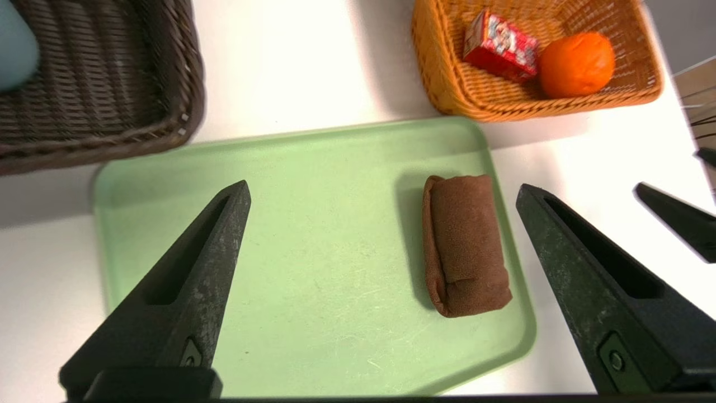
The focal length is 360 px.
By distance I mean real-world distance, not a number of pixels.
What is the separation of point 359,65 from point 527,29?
248mm

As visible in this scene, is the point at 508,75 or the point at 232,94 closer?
the point at 232,94

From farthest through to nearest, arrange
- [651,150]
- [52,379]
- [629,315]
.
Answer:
[651,150]
[52,379]
[629,315]

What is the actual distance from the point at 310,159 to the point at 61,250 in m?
0.216

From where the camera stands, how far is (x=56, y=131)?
28.2 cm

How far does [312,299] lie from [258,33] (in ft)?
0.882

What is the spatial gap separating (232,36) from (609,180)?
49.7 cm

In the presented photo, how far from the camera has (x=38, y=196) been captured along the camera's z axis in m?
0.282

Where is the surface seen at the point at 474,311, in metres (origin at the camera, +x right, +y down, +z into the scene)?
(0.105, 0.097, 0.324)

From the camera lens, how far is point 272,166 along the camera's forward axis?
0.342 metres

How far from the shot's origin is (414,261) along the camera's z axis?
36.5 cm

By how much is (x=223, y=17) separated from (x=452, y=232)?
12.09 inches

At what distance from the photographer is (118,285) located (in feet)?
0.934

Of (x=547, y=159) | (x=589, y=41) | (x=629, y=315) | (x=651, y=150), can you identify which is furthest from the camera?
(x=651, y=150)

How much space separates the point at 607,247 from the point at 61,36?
0.399 metres

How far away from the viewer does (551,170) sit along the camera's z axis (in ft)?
1.477

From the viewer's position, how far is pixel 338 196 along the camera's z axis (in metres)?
0.355

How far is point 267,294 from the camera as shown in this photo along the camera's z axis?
317 mm

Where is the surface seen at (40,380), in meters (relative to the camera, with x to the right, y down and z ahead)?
(-0.230, 0.128, 0.259)

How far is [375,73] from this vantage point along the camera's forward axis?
39.8 centimetres

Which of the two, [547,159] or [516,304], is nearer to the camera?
[516,304]

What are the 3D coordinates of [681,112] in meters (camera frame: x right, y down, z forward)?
(0.506, -0.143, 0.557)

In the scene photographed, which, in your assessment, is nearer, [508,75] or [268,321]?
[268,321]
